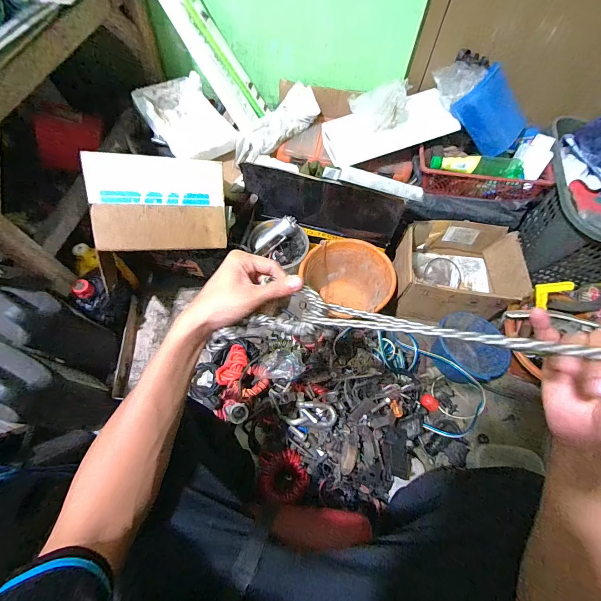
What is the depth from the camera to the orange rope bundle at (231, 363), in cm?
79.8
